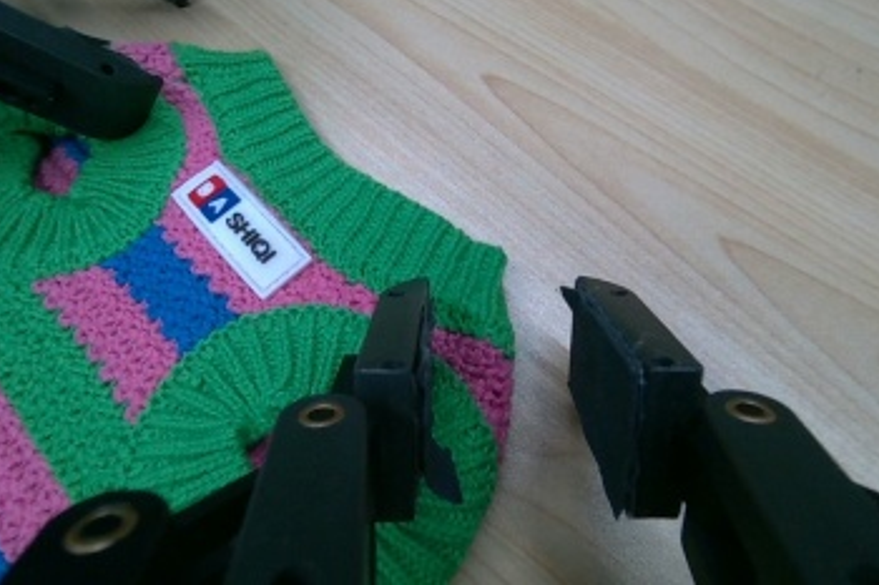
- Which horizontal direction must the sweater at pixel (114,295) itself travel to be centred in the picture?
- Right
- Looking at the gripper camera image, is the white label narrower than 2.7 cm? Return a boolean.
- True
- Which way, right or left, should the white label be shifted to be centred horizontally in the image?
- Right
